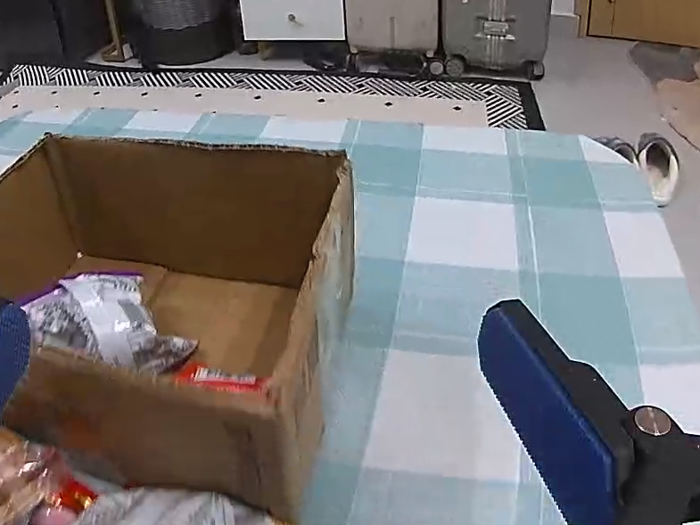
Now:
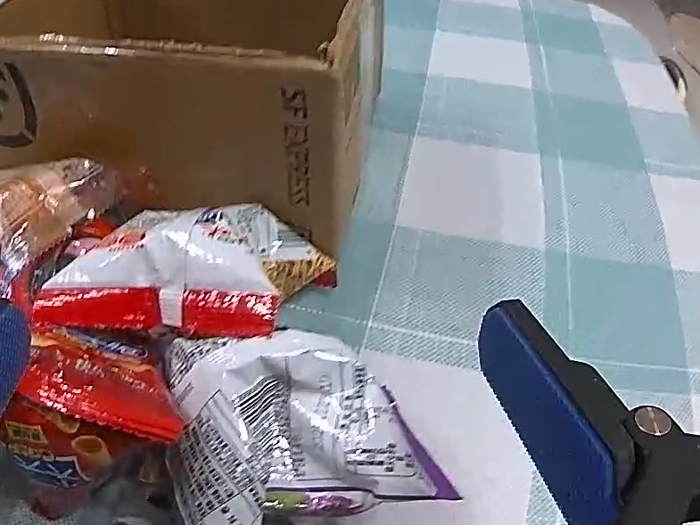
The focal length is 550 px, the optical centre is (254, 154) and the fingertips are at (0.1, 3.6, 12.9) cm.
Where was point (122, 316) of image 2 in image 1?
out of view
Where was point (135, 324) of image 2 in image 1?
out of view
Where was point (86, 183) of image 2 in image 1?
[38, 469]
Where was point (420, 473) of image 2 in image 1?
out of view
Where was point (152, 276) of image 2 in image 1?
out of view
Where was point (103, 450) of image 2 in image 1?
out of view
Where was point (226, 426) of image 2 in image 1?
out of view
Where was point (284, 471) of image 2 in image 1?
out of view
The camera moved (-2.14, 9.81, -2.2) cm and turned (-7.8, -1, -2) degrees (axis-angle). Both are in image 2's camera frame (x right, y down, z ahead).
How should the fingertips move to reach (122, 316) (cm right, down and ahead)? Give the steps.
In image 1: out of view, so can't triangulate
Estimated depth ≈ 19.9 cm
Right of the camera ≈ -5.0 cm
Down from the camera ≈ 6.2 cm
Offset = (right, down, depth) − fingertips = (-5.0, 6.2, 19.9) − (0.1, 3.6, 12.9) = (-5.1, 2.6, 7.0) cm
Is that point where the fingertips would close? no
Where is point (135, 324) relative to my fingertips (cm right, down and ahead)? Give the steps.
In image 1: out of view, so can't triangulate
Estimated depth ≈ 19.9 cm
Right of the camera ≈ -4.6 cm
Down from the camera ≈ 6.5 cm
Offset = (right, down, depth) − fingertips = (-4.6, 6.5, 19.9) − (0.1, 3.6, 12.9) = (-4.7, 2.9, 7.0) cm
Is that point where the fingertips would close? no
